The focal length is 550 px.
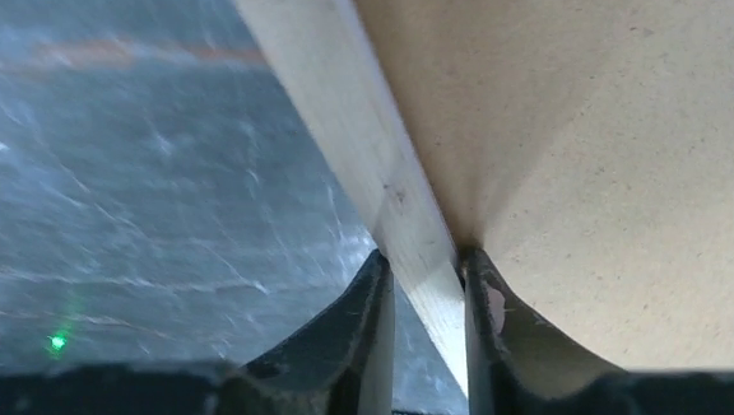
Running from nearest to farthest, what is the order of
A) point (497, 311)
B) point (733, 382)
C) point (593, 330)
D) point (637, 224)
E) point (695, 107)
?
point (733, 382)
point (497, 311)
point (695, 107)
point (637, 224)
point (593, 330)

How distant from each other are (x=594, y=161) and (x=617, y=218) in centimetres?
2.4

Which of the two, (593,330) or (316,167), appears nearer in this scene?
(316,167)

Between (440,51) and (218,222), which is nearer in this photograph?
(440,51)

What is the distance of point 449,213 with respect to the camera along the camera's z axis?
5.81 inches

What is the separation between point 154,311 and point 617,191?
0.15 meters

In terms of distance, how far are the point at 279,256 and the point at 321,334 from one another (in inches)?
3.12

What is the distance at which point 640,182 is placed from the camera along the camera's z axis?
13.6 centimetres

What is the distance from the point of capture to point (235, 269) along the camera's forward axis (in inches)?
6.82

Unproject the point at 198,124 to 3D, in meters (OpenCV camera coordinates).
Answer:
(-0.038, -0.019, 0.131)

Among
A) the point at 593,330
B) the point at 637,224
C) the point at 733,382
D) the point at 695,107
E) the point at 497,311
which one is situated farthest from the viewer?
the point at 593,330

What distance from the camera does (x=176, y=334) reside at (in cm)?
20.3

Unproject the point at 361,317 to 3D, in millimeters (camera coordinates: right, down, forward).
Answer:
(-1, 19, 97)

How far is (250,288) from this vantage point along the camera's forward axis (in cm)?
18.0

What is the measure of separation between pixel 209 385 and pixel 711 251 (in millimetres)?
165

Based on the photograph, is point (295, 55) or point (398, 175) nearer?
point (295, 55)

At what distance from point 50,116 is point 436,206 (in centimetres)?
9.2

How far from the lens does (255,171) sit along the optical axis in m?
0.14

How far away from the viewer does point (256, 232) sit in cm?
16.0

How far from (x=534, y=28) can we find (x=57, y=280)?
0.16 m

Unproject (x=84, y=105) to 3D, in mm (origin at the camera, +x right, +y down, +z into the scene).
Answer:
(-61, -23, 129)

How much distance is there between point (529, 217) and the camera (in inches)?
5.79

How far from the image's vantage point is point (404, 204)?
14.3cm
